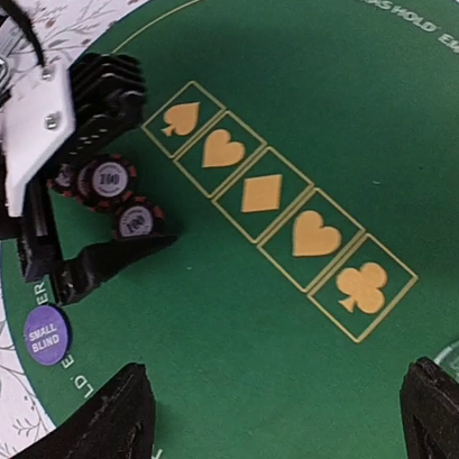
**Question:** Is the card found to the left or right of the purple button in this wrist-cam image?
**Answer:** right

**Question:** Is the card thinner than 100 mm across?
**Answer:** yep

